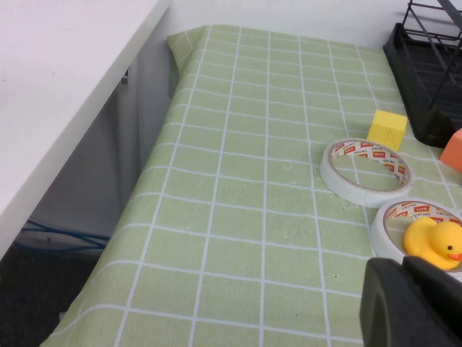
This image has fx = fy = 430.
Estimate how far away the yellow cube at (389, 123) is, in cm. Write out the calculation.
Real size ≈ 3.7 cm
Edges: (382, 144), (393, 113)
Size in the image = √((393 − 382)² + (144 − 113)²) = 33 px
Depth = focal length × real size / size in the image = 430 × 3.7 / 33 = 48.2 cm
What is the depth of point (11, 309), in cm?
102.6
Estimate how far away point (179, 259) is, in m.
0.350
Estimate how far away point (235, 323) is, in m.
0.313
